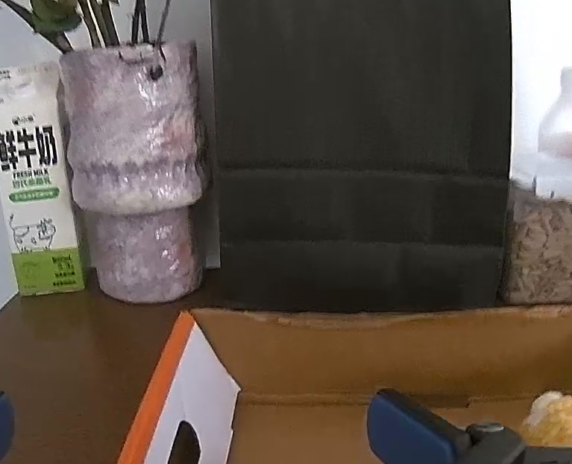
camera-to-pixel 74,266 distance: 53.4 centimetres
pixel 219,284 depth (from camera): 55.7 centimetres
depth diff pixel 322,82 - pixel 352,371: 9.0 centimetres
pixel 197,354 camera depth: 33.3 centimetres
spatial distance pixel 74,266 to pixel 322,82: 30.3 centimetres
